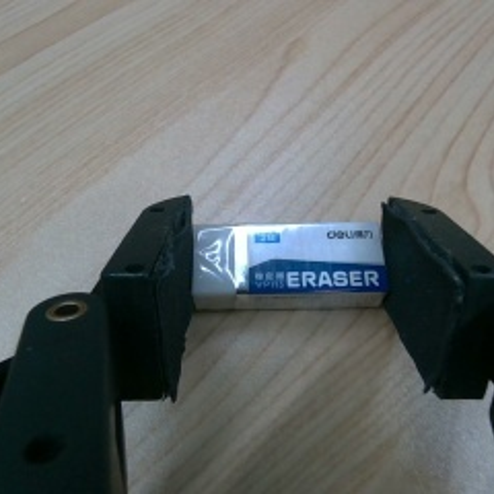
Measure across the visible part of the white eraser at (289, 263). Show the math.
Real size ≈ 1.9 cm
Edge pixels: (289, 226), (290, 308)
Size in the image = sqrt((290 - 289)^2 + (308 - 226)^2) = 82 px
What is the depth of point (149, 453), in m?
0.09
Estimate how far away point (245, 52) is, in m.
0.15
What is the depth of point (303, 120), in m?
0.13
